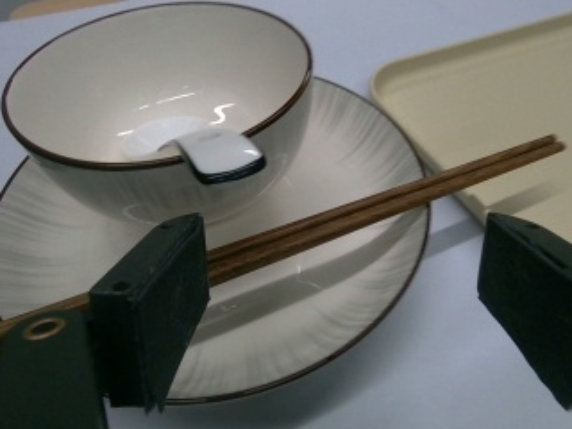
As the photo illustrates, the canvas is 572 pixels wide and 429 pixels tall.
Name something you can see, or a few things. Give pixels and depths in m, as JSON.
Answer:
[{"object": "bowl", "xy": [86, 72], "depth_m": 0.174}, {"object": "chopsticks", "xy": [372, 204], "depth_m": 0.145}, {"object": "white spoon", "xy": [217, 152], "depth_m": 0.097}, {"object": "plate", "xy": [336, 295], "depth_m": 0.157}]

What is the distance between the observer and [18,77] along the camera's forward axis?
6.02 inches

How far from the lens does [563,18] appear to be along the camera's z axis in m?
0.290

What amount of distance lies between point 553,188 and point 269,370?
173mm

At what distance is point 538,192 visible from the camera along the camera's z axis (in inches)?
7.61

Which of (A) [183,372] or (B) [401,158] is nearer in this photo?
(A) [183,372]

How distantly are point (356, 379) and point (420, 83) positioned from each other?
0.658ft

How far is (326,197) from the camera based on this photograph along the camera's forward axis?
7.58 inches

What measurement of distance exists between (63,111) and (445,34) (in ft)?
0.911

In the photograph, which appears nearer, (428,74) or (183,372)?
(183,372)

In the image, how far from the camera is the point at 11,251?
0.529 feet

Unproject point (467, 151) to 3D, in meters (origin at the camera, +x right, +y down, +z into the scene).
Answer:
(0.103, -0.036, 0.215)

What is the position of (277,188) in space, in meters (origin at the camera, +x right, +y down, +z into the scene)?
(-0.004, -0.013, 0.197)

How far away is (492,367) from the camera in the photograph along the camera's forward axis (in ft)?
0.471

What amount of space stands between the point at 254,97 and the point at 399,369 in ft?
0.468

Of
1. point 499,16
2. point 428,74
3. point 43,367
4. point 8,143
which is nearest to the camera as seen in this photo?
point 43,367

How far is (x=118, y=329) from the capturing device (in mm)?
65

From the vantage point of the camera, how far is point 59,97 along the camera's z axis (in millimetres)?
165
